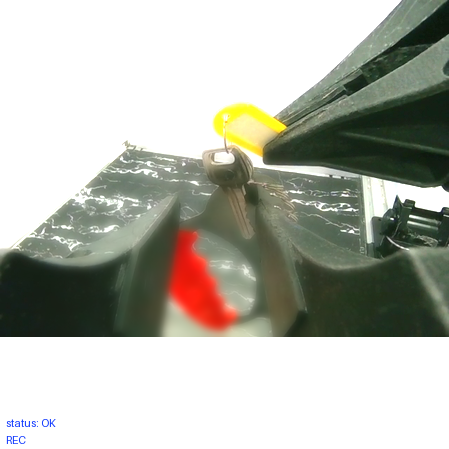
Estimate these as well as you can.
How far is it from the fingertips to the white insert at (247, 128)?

0.048 meters

